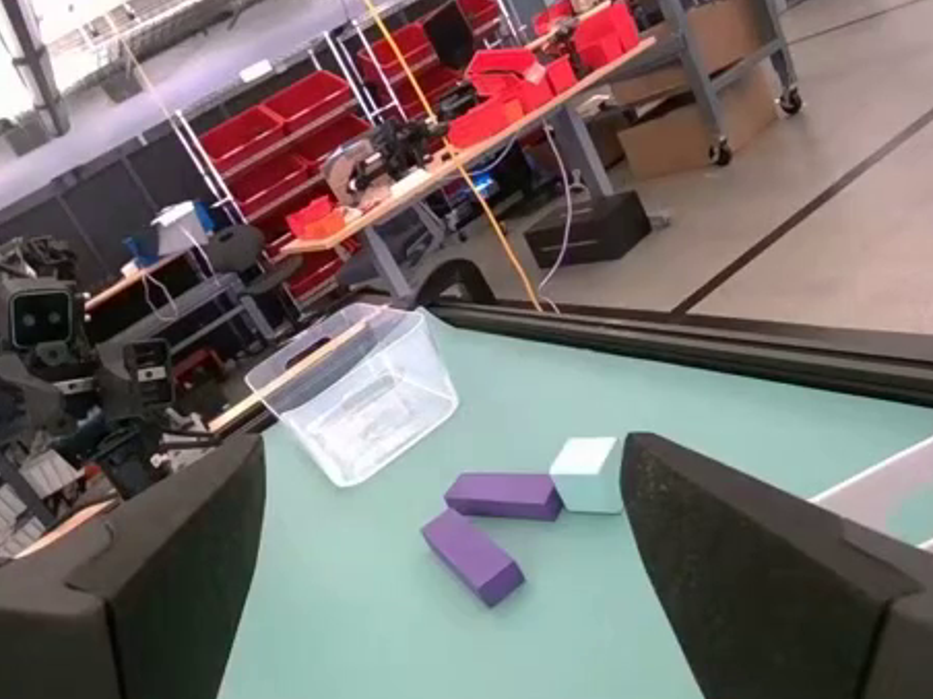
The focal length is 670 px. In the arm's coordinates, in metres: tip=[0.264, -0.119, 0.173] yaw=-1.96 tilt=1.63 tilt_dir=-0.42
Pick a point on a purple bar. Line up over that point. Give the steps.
Purple bar: pixel (463, 545)
Where the gripper would land: below the image
Gap right in the image ≈ -0.046 m
Gap up in the image ≈ 0.221 m
Image right, in the arm's axes = (cos(yaw), sin(yaw)) = (cos(-1.96), sin(-1.96)) = (-0.379, -0.925)
Image up, in the arm's axes = (-sin(yaw), cos(yaw)) = (0.925, -0.379)
Move = gap right × image right + gap up × image up = -0.046 × (-0.379, -0.925) + 0.221 × (0.925, -0.379) = (0.222, -0.041) m
New position = tip + move = (0.264, -0.119) + (0.222, -0.041) = (0.486, -0.160) m
Distance to move = √(0.222² + (-0.041)²) = 0.226 m
Lined up before the move (within 0.02 m)? 0.226 ≥ 0.02, so no
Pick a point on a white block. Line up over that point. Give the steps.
White block: pixel (587, 467)
Where the gripper would land: below the image
Gap right in the image ≈ 0.033 m
Gap up in the image ≈ 0.212 m
Image right, in the arm's axes = (cos(yaw), sin(yaw)) = (cos(-1.96), sin(-1.96)) = (-0.379, -0.925)
Image up, in the arm's axes = (-sin(yaw), cos(yaw)) = (0.925, -0.379)
Move = gap right × image right + gap up × image up = 0.033 × (-0.379, -0.925) + 0.212 × (0.925, -0.379) = (0.184, -0.111) m
New position = tip + move = (0.264, -0.119) + (0.184, -0.111) = (0.448, -0.230) m
Distance to move = √(0.184² + (-0.111)²) = 0.215 m
Lined up before the move (within 0.02 m)? 0.215 ≥ 0.02, so no
